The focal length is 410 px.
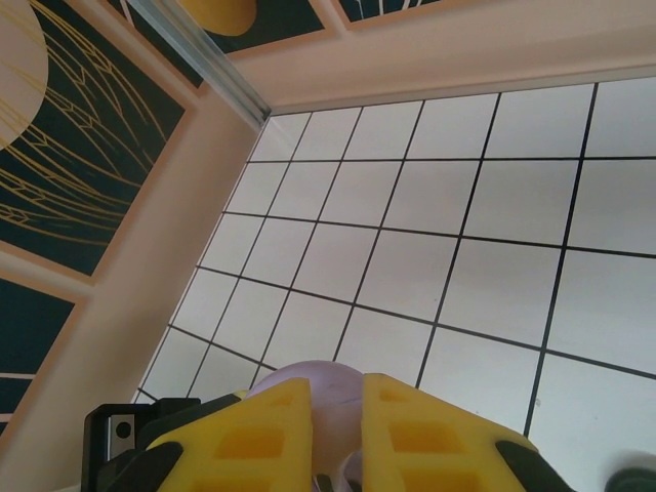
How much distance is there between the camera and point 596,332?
33.6cm

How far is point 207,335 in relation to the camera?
57.1 cm

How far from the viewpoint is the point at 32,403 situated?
0.550 metres

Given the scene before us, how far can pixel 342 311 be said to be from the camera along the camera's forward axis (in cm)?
47.4

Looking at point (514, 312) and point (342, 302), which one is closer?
point (514, 312)

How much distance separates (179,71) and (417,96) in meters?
0.391

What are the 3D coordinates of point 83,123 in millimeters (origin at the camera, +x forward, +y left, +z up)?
(561, 341, 177)

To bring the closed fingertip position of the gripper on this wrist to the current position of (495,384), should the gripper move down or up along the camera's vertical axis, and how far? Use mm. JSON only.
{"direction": "down", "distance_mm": 85}

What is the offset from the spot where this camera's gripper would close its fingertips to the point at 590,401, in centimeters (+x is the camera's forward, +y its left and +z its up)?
(22.5, -20.7, -8.6)

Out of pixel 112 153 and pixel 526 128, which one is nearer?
pixel 526 128

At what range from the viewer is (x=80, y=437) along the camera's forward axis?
1.971ft

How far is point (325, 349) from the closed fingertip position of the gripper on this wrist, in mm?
379

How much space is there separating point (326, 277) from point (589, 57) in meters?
0.389

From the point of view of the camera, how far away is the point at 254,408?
0.245 ft

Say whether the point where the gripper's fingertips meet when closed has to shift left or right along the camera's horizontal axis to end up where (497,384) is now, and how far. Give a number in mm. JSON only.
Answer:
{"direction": "right", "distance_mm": 149}

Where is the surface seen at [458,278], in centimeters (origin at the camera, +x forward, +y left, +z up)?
(41.9, -13.6, -2.9)

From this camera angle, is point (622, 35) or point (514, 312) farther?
point (622, 35)

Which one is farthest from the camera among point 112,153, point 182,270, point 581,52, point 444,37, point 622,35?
point 182,270

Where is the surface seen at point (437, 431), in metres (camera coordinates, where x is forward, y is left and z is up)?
(0.069, -0.019, -0.031)

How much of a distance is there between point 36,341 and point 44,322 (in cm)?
2.7

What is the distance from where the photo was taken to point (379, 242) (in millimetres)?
490

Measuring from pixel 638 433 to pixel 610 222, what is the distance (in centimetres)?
17.7

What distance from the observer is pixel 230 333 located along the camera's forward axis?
55.1cm

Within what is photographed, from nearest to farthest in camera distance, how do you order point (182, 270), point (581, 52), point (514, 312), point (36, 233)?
point (514, 312) → point (581, 52) → point (36, 233) → point (182, 270)

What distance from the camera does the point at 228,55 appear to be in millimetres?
682

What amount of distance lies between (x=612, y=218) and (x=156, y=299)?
0.633m

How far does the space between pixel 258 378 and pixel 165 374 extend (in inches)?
6.87
